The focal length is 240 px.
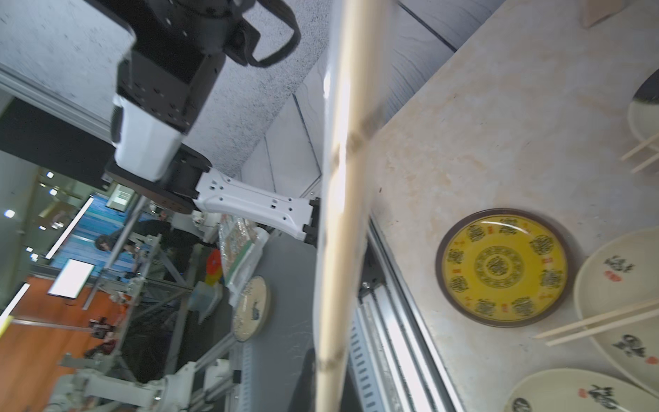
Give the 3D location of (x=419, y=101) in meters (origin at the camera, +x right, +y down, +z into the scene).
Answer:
(0.208, -0.223, 0.563)

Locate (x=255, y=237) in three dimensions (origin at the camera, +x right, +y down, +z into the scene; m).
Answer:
(-0.234, 0.095, 0.735)

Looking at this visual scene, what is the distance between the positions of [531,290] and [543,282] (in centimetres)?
1.5

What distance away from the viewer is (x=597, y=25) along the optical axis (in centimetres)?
36.5

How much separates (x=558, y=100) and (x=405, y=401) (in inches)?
18.22

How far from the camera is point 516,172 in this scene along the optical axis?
0.356 metres

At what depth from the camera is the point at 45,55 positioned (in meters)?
0.450

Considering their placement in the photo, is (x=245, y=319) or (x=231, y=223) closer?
(x=245, y=319)

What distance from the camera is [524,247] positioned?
307 millimetres

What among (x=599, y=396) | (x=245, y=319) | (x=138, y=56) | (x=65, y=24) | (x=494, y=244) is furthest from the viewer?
(x=245, y=319)

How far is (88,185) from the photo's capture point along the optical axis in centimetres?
66.5

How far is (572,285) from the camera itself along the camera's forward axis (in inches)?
10.36

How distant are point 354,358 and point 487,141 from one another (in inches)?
16.36

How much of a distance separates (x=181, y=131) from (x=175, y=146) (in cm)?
3.7

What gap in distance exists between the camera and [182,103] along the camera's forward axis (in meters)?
0.210

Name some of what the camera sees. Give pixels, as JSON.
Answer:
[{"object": "chopsticks", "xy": [343, 177]}]

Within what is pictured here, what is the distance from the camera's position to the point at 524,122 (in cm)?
37.8

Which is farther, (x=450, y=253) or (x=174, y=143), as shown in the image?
(x=450, y=253)
